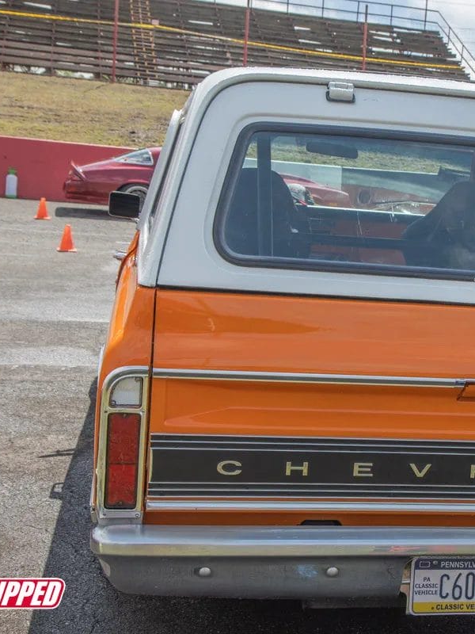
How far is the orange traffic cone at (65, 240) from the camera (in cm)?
1268.8
